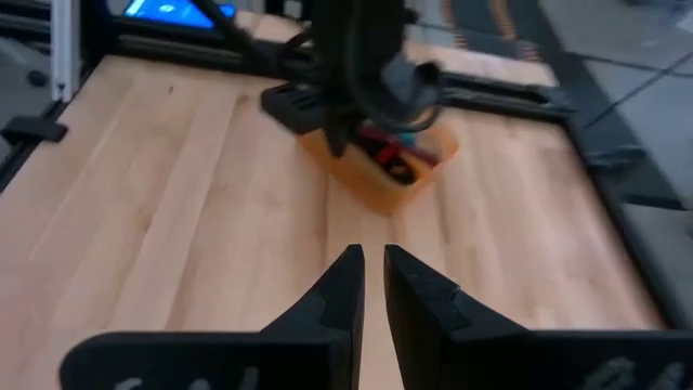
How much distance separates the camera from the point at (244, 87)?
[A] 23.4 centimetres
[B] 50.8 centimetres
B
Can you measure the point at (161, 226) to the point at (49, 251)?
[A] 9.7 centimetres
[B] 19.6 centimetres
A
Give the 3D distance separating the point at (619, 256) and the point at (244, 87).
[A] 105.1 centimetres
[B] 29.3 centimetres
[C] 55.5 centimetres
C
